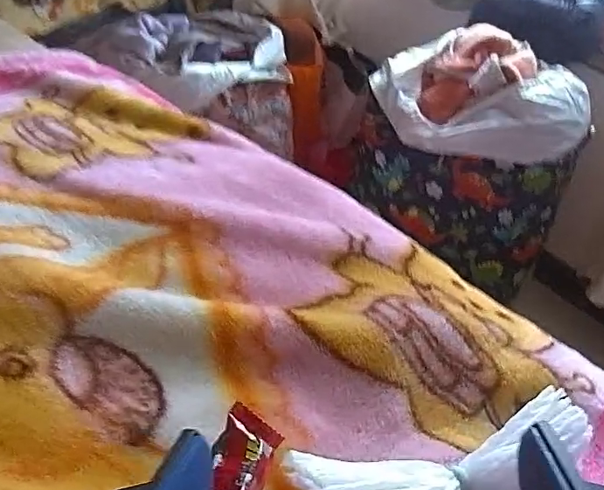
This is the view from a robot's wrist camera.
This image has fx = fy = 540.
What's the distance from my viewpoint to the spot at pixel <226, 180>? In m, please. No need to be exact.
0.45 m
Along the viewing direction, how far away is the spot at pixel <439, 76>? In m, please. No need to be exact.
1.13 m
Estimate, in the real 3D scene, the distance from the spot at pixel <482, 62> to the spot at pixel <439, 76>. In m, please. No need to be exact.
0.10 m
